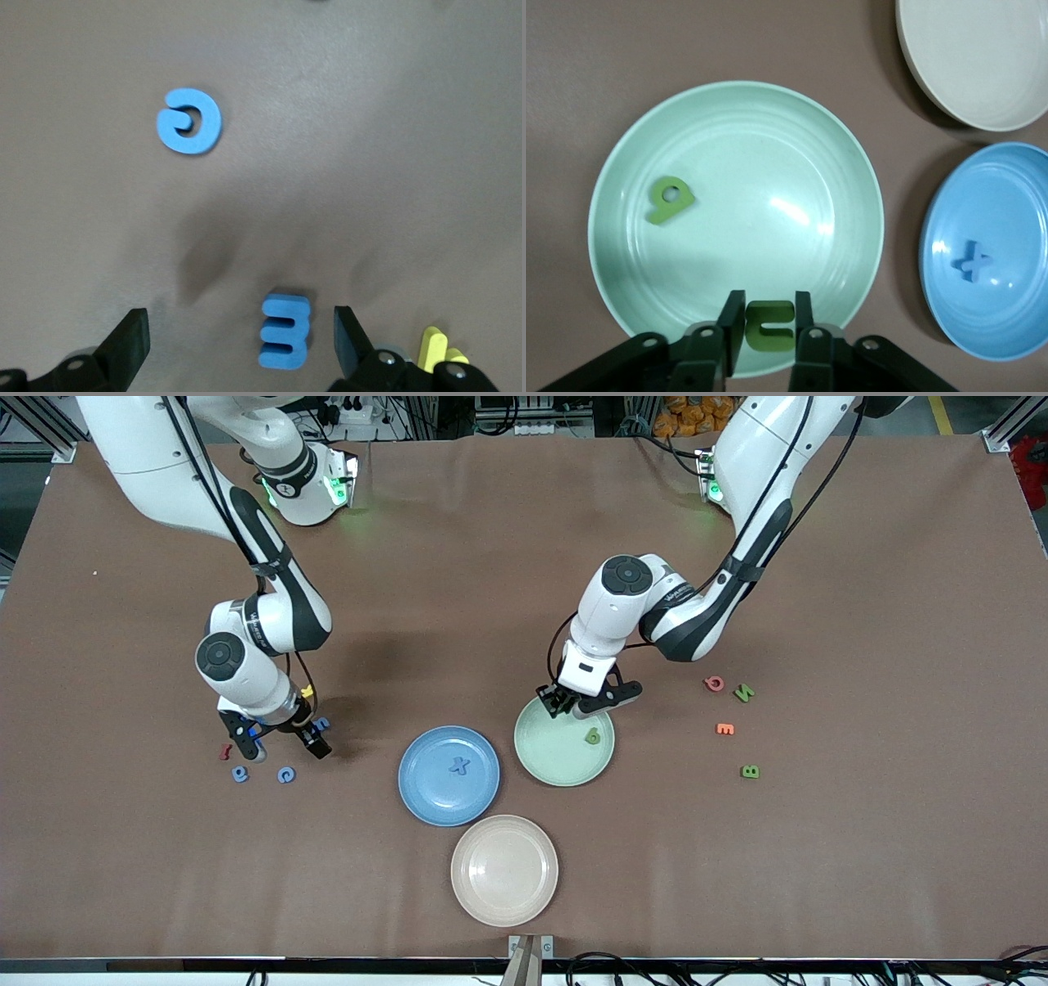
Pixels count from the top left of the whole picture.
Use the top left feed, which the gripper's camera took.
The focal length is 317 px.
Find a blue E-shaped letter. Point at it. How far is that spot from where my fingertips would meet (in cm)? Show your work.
Where the fingertips would meet: pixel (241, 312), depth ≈ 16.4 cm
Blue E-shaped letter: pixel (286, 330), depth ≈ 15.7 cm
Forward = object depth - fingertip depth = 15.7 - 16.4 = -0.7 cm
Right of the fingertips ≈ 2.3 cm
Down from the fingertips ≈ 0.7 cm
Distance = sqrt(forward^2 + right^2 + down^2) = sqrt((-0.7)^2 + 2.3^2 + 0.7^2) = 2.5 cm
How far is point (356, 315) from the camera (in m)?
0.16
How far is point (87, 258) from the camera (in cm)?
16.8
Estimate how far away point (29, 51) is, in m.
0.16
